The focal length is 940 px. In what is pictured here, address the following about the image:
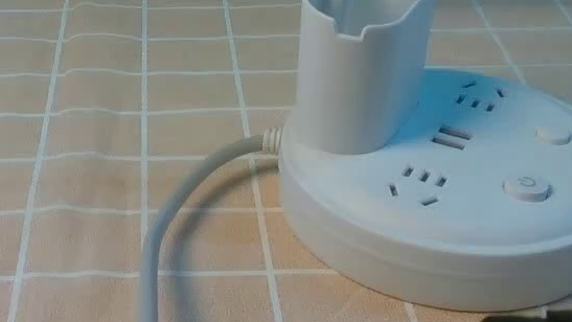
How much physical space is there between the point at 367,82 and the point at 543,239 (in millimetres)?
84

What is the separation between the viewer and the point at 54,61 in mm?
497

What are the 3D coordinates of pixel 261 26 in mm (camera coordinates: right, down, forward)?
(-14, -77, 543)

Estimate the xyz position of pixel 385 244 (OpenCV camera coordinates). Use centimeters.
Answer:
(3.5, 3.0, 34.4)

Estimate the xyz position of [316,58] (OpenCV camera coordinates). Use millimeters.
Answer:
(11, -39, 360)

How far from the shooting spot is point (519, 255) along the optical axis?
33.9 centimetres

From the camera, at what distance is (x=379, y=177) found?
14.43 inches

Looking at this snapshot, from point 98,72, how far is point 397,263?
0.214m

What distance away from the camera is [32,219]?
384mm

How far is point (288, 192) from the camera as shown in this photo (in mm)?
381

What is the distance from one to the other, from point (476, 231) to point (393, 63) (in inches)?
2.76

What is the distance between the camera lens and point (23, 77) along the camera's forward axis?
0.480 metres

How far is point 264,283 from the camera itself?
0.359 metres

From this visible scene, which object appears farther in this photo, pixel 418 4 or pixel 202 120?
pixel 202 120

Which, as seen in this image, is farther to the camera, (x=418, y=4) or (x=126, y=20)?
(x=126, y=20)

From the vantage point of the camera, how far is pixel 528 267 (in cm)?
34.3

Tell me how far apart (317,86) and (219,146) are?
84mm

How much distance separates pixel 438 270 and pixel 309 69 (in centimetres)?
9.0

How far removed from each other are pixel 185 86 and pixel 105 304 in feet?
0.545

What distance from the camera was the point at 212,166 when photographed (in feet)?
1.350
